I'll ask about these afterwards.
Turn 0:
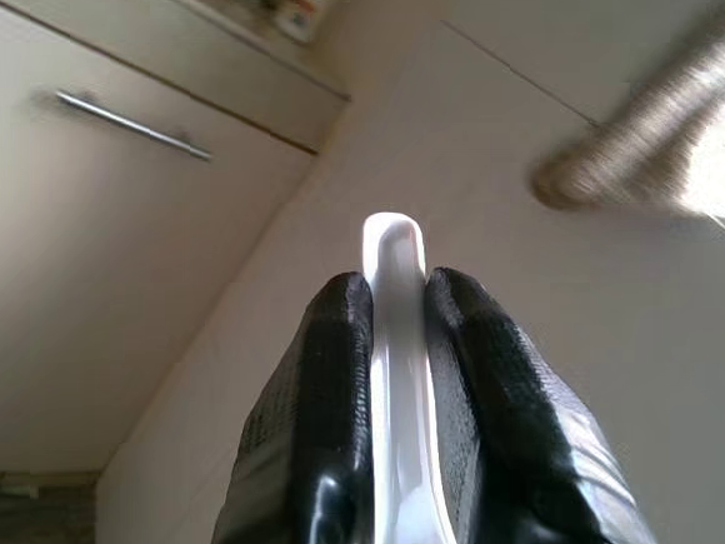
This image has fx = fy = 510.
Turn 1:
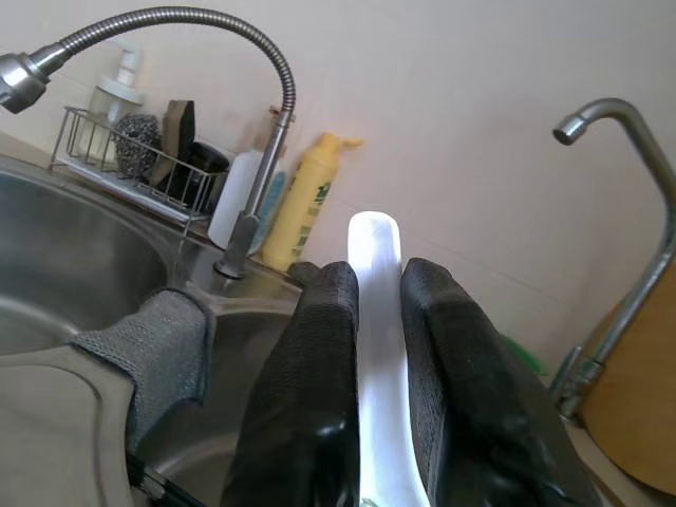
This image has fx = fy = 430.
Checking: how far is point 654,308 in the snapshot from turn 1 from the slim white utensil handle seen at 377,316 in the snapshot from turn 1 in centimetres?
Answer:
Measured in 3D, the distance from point 654,308 in the snapshot from turn 1 to the slim white utensil handle seen at 377,316 in the snapshot from turn 1 is 53 cm.
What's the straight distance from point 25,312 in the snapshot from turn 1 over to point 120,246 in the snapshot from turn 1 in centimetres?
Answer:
Measured in 3D, the distance from point 25,312 in the snapshot from turn 1 to point 120,246 in the snapshot from turn 1 is 14 cm.
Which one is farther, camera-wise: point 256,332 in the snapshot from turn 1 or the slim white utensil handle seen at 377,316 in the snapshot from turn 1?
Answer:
Depth comparison of point 256,332 in the snapshot from turn 1 and the slim white utensil handle seen at 377,316 in the snapshot from turn 1: the farther is point 256,332 in the snapshot from turn 1.
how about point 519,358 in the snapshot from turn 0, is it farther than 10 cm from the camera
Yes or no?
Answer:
no
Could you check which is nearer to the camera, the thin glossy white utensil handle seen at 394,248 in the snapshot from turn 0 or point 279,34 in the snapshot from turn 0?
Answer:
From the camera's viewpoint, the closer of the thin glossy white utensil handle seen at 394,248 in the snapshot from turn 0 and point 279,34 in the snapshot from turn 0 is the thin glossy white utensil handle seen at 394,248 in the snapshot from turn 0.
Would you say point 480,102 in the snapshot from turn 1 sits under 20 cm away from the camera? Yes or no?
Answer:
no
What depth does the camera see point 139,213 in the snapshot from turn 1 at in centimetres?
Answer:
Looking through the camera, point 139,213 in the snapshot from turn 1 is about 52 cm away.
